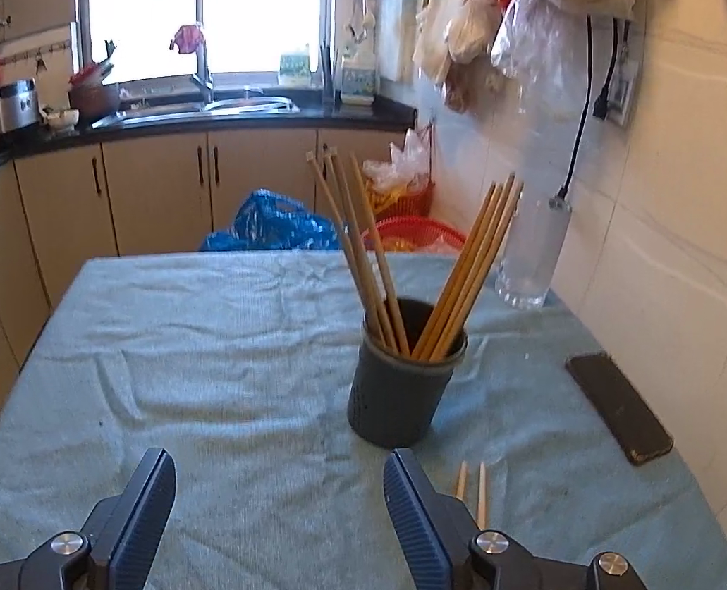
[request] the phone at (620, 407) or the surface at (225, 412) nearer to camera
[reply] surface at (225, 412)
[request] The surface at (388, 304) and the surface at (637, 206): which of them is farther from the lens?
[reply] surface at (637, 206)
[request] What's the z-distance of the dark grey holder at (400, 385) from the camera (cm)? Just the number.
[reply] 31.1
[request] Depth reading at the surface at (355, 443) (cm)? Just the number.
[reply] 34.7
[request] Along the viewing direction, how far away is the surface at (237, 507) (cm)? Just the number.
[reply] 27.5
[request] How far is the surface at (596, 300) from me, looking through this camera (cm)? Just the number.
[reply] 70.4
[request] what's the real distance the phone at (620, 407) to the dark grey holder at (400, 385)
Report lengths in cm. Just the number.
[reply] 29.8
